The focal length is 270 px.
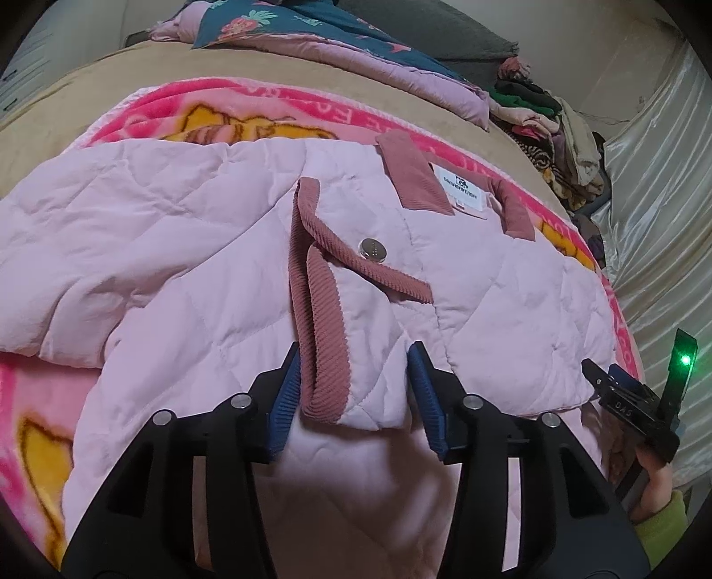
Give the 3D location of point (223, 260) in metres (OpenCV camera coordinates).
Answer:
(-0.068, -0.012, 0.129)

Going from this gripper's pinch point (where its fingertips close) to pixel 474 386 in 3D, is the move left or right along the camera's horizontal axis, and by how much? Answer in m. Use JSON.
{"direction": "right", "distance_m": 0.058}

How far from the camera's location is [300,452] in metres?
0.094

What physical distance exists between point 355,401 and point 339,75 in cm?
88.1

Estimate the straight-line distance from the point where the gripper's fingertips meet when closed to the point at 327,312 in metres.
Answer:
0.040

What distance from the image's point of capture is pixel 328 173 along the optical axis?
21.0cm

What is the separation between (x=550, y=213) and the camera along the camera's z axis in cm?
52.8

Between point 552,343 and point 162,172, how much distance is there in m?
0.303

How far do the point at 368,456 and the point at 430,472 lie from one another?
3.5 centimetres

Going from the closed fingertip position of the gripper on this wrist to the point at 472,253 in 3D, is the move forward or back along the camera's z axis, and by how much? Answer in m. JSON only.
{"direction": "forward", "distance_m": 0.051}

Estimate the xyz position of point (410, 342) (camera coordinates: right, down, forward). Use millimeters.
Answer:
(25, 26, 120)

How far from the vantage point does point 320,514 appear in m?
0.082

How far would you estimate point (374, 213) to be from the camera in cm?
16.1

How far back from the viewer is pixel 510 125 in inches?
46.10

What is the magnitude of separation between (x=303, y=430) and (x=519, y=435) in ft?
0.269

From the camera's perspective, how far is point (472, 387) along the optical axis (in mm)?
116

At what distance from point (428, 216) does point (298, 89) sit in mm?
379

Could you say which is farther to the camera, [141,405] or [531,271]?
[531,271]

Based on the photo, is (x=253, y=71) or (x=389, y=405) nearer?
(x=389, y=405)

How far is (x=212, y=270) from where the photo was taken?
4.83 inches

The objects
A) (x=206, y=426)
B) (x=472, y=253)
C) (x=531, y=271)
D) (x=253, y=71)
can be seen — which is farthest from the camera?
(x=253, y=71)

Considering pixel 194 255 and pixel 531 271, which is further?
pixel 531 271

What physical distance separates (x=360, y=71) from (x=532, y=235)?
828 millimetres

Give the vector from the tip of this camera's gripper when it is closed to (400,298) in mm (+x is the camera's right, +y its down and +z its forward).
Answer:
(23, -28, 4)

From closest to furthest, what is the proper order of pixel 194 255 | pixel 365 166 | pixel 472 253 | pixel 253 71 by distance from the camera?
1. pixel 194 255
2. pixel 472 253
3. pixel 365 166
4. pixel 253 71

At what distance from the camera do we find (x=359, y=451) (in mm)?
103

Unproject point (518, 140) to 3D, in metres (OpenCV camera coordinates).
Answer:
(0.914, -0.808, 1.169)
